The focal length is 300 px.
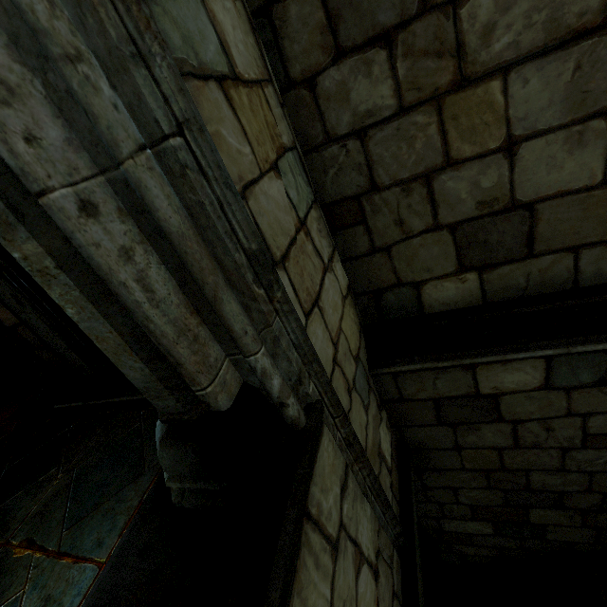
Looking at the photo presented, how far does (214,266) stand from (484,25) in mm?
1758

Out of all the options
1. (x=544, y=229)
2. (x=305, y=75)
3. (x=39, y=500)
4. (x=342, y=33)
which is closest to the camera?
(x=342, y=33)

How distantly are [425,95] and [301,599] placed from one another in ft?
7.59

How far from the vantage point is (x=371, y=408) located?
231 centimetres

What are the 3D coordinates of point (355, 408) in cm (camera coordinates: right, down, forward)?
(33, 67, 195)

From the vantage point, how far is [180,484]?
111 centimetres

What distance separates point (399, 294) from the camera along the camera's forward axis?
2.40 m

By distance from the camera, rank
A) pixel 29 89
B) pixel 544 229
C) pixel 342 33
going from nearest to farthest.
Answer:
pixel 29 89, pixel 342 33, pixel 544 229

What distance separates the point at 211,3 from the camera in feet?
4.13

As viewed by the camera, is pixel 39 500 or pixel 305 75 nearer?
pixel 305 75

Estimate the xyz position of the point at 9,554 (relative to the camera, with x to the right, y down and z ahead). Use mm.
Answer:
(-2267, 1937, 2344)

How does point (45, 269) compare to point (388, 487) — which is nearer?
point (45, 269)

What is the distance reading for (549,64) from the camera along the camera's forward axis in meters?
1.50

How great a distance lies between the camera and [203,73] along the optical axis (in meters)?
1.11

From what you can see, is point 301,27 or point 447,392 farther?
point 447,392

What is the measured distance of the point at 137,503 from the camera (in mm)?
2273

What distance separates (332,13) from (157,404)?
202 cm

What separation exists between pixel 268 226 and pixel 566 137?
1.70 m

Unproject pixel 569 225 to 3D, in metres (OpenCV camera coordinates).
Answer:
(1.64, -0.48, 1.87)

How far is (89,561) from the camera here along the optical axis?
2.04 meters

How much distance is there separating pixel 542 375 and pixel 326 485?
179 cm

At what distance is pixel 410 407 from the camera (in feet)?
8.55

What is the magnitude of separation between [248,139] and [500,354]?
6.80 ft
